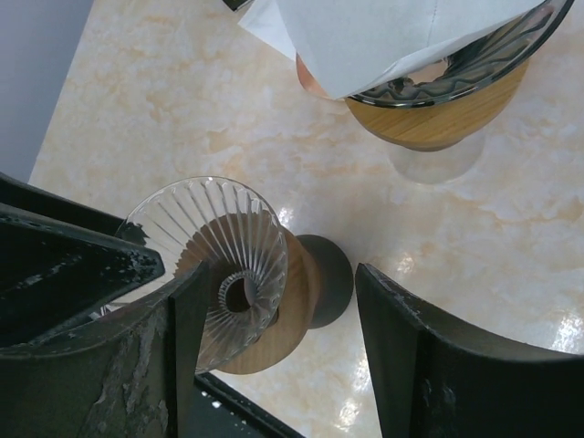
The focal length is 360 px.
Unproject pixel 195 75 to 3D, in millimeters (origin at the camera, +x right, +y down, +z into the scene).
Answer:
(-122, -186, 450)

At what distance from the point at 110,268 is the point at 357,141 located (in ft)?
0.879

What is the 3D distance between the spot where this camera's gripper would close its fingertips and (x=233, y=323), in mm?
85

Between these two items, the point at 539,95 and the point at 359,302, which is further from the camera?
the point at 539,95

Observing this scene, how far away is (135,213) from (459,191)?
0.262m

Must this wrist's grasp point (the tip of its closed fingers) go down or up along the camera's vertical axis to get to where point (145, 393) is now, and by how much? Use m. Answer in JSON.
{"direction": "down", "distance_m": 0.019}

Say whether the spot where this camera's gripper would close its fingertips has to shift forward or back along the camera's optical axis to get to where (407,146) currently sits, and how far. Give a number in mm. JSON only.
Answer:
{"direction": "forward", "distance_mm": 57}

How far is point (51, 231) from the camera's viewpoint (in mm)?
136

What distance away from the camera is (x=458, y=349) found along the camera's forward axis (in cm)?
6.6

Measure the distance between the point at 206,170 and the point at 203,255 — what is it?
0.714 ft

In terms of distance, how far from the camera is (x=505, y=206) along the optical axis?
297mm

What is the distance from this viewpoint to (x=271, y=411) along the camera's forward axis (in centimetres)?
35.6

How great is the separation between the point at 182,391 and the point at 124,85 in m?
0.505

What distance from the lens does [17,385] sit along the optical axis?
4.6 cm

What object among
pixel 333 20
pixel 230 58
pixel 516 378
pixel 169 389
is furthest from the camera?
pixel 230 58

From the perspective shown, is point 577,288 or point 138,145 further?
point 138,145

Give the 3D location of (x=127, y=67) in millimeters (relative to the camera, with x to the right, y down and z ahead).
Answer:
(-234, -220, 503)

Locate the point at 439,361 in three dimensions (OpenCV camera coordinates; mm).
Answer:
(29, 28, 70)

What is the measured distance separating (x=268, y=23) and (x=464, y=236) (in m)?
0.317

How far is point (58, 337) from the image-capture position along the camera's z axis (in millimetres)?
75

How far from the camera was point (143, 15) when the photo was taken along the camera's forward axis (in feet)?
1.652

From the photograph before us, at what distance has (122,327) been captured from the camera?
0.081 m

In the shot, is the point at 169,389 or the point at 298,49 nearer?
the point at 169,389

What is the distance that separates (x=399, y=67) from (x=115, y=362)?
0.384 ft

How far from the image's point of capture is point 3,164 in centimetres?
57.5

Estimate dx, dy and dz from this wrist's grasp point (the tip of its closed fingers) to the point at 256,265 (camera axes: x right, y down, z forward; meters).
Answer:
(-0.018, 0.007, 0.070)

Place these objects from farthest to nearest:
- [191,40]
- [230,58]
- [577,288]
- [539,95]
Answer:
[191,40]
[230,58]
[539,95]
[577,288]
